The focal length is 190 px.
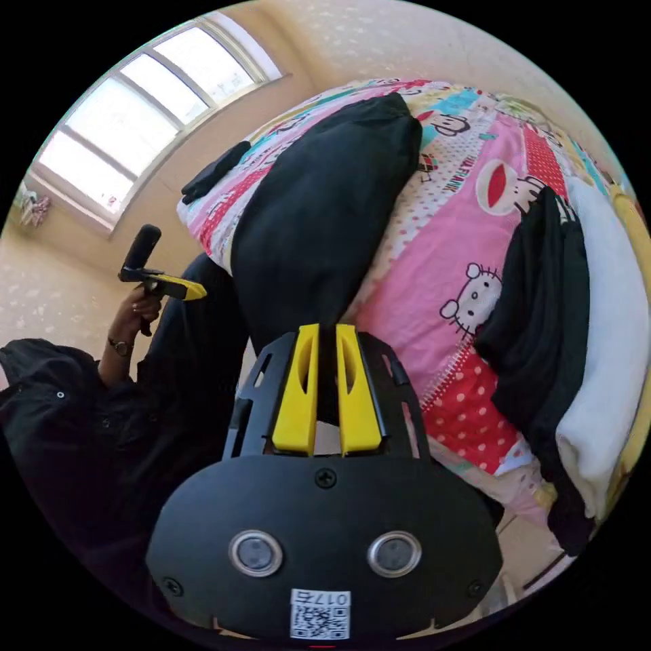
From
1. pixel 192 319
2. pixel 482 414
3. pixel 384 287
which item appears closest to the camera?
pixel 482 414

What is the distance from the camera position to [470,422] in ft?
0.46

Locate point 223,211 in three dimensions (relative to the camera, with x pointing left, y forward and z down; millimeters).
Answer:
(269, 395, -314)

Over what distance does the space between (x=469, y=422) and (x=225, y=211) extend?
2.015 ft

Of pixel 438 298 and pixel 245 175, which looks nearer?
pixel 438 298

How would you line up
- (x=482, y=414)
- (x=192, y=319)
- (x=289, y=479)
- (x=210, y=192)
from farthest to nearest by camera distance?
(x=210, y=192) > (x=192, y=319) > (x=482, y=414) > (x=289, y=479)

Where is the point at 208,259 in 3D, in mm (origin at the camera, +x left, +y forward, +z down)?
(295, 401, -182)

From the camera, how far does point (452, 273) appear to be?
0.577 feet

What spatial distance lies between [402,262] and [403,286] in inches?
1.27

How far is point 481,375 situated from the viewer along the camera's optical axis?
0.473 ft

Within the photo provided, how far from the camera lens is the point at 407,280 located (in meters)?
0.19

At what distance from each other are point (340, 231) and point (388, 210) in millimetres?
78

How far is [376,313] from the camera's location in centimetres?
19.9

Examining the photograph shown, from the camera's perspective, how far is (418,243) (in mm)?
199

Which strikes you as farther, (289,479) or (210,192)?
(210,192)

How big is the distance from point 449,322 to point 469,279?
5.8cm

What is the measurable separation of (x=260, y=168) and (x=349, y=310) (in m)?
0.57

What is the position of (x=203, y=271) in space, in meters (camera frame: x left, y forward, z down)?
(0.294, 0.387, -0.145)

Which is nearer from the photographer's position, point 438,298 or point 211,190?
point 438,298

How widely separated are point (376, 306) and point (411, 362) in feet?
0.23

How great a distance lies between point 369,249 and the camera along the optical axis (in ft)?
0.69

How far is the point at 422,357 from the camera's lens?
0.17 metres

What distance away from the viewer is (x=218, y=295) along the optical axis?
1.286 ft
